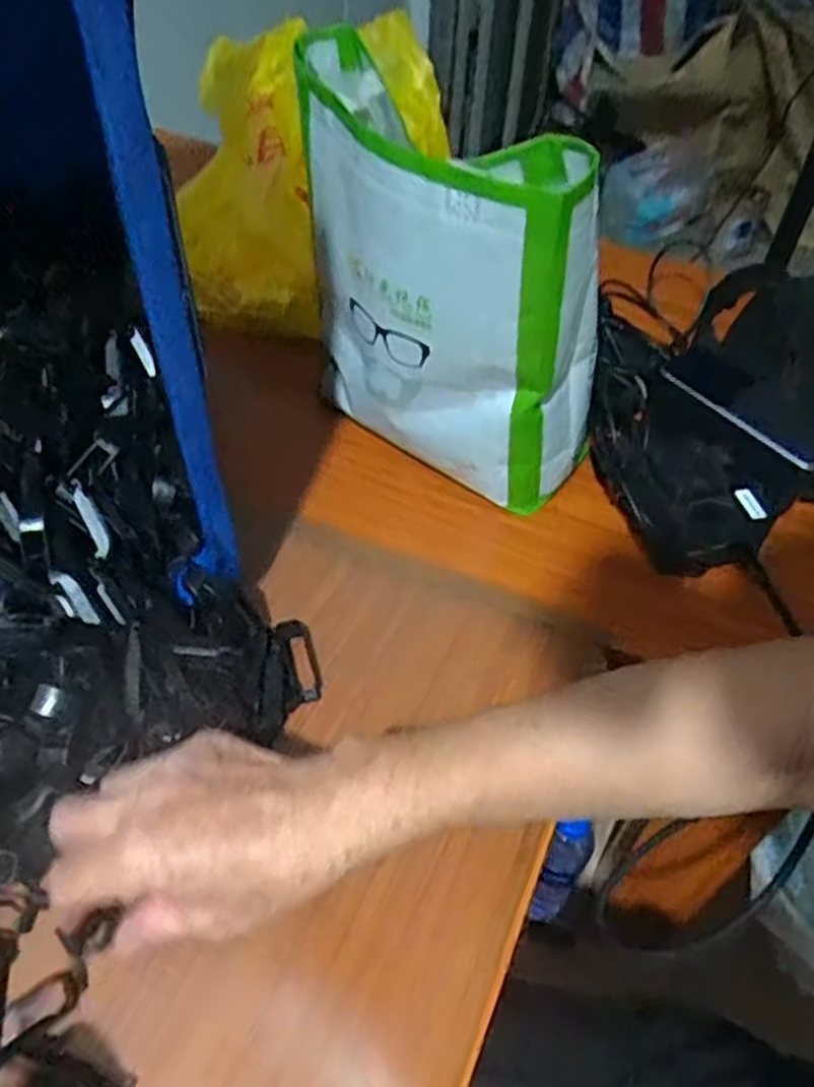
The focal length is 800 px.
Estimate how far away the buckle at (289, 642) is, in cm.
47.0
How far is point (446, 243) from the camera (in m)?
0.462
